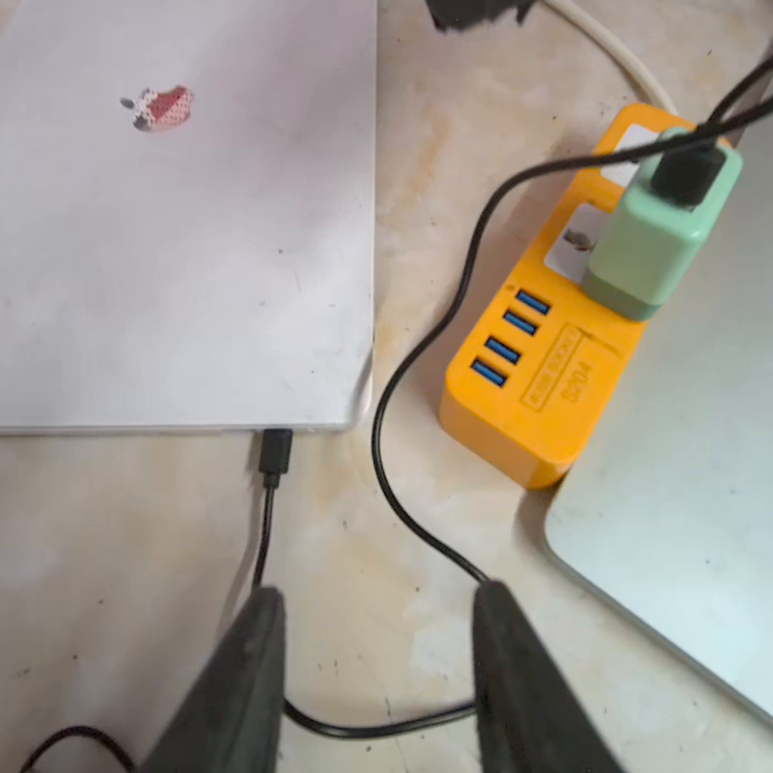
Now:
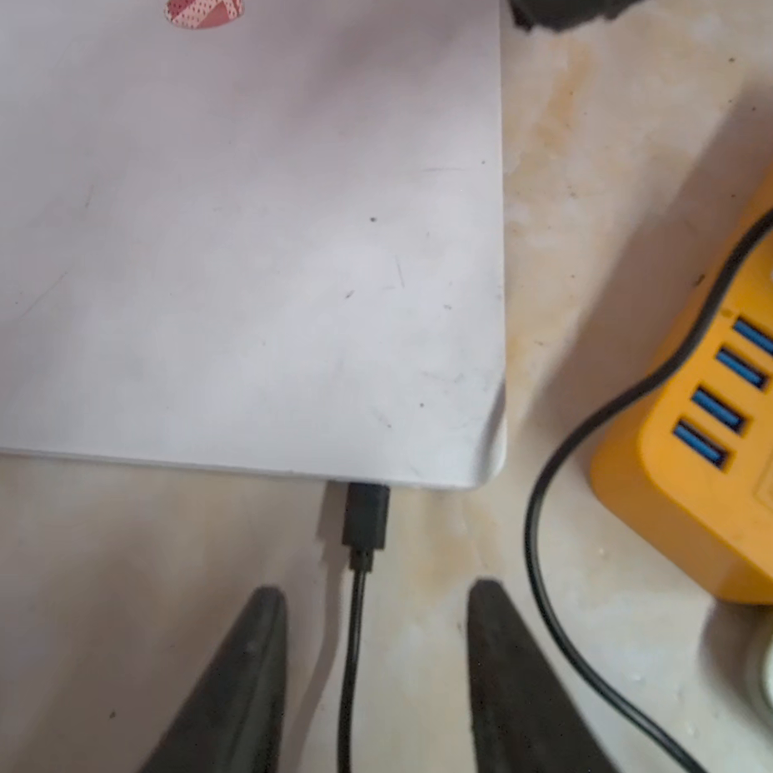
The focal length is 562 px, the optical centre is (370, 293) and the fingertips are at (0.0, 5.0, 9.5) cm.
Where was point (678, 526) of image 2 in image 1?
[481, 433]
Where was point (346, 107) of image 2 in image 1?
[264, 177]
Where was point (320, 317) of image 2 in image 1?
[242, 320]
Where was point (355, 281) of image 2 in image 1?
[267, 293]
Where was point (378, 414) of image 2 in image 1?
[282, 381]
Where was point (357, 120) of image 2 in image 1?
[272, 184]
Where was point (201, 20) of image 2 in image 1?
[160, 125]
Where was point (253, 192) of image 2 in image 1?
[198, 241]
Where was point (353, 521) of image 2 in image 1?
[266, 454]
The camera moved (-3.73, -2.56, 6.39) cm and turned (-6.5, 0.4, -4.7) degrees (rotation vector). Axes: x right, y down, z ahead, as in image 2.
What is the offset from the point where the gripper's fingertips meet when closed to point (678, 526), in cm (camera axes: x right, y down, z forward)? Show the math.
Same point in image 1: (481, 433)
Lens distortion: small
Without the rotation = (481, 433) rotated by (6.5, -0.4, 4.7) degrees = (466, 375)
Parallax in x = 466 - 678 = -212 px
Pixels from centre = 466 - 370 = 96 px
Depth = (focal length × move right - pixels from centre × move ahead) / parallax = (562 × (-3.73) - 96 × 6.39) / (-212) = (-2096.26 - 613.44) / (-212) = -2709.7 / (-212) = 12.8 cm
Right of the camera ≈ 7.0 cm
Down from the camera ≈ 5.0 cm
Offset = (right, down, depth) - fingertips = (7.0, 5.0, 12.8) - (0.0, 5.0, 9.5) = (7.0, 0.0, 3.3) cm
If I closed now, would that point be between the fingertips? no
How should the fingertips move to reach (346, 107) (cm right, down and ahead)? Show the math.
Same point in image 1: (264, 177)
Lens distortion: small
Without the rotation = (264, 177) rotated by (6.5, -0.4, 4.7) degrees = (269, 100)
Parallax in x = 269 - 346 = -77 px
Pixels from centre = 269 - 370 = -101 px
Depth = (focal length × move right - pixels from centre × move ahead) / parallax = (562 × (-3.73) - (-101) × 6.39) / (-77) = (-2096.26 - (-645.39)) / (-77) = -1450.87 / (-77) = 18.8 cm
Right of the camera ≈ -0.8 cm
Down from the camera ≈ -5.8 cm
Offset = (right, down, depth) - fingertips = (-0.8, -5.8, 18.8) - (0.0, 5.0, 9.5) = (-0.8, -10.8, 9.3) cm
If I closed now, would that point be between the fingertips? no
